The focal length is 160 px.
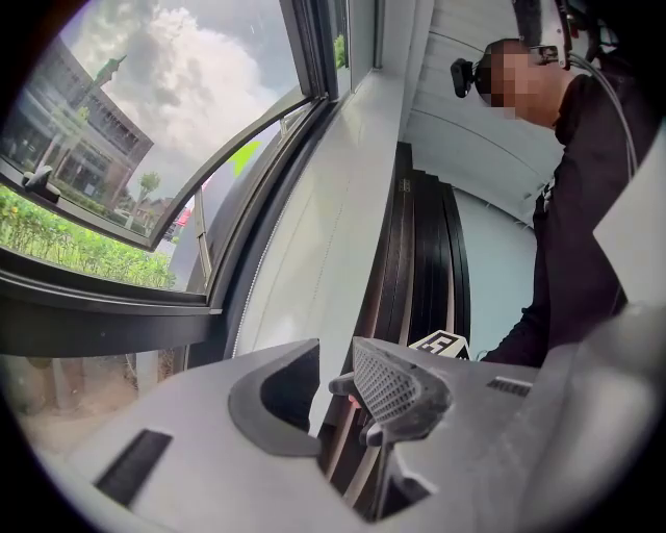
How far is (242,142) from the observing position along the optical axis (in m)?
0.374

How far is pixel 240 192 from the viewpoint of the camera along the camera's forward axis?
367mm

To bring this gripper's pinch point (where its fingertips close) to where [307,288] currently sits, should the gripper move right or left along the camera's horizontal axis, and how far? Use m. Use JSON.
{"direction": "left", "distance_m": 0.064}

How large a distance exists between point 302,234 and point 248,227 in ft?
0.399

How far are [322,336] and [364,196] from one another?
33.6 cm

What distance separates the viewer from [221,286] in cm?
27.9

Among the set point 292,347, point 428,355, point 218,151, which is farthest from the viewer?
point 218,151

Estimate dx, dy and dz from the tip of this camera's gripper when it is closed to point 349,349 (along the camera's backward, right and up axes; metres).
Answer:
(-0.182, 0.021, -0.113)

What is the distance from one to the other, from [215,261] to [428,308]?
591 mm

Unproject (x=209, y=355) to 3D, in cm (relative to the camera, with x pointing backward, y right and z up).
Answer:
(-27.2, -28.3, -20.3)

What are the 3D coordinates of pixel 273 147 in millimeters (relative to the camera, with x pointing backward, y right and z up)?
(-373, -177, 344)

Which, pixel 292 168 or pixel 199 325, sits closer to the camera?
pixel 199 325

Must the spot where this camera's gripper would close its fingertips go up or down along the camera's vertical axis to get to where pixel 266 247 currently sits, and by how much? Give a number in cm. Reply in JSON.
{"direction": "up", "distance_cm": 9.8}

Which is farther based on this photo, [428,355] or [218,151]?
[218,151]

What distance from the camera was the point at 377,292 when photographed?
1.228ft

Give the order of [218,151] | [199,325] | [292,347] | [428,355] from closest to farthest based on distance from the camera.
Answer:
[428,355] → [292,347] → [199,325] → [218,151]

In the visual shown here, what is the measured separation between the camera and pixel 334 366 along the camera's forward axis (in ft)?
0.937

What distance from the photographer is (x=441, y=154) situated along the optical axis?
4.209 feet

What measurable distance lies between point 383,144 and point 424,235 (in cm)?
33.5

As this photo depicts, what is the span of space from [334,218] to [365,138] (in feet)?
1.037

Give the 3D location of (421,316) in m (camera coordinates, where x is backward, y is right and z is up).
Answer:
(-0.445, 0.276, -0.161)

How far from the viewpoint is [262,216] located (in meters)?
0.336

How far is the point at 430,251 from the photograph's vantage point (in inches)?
19.50

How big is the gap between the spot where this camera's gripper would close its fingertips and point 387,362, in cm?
4.0

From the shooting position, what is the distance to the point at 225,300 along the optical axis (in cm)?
29.5

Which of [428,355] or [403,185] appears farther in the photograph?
[403,185]

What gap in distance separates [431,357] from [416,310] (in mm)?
444
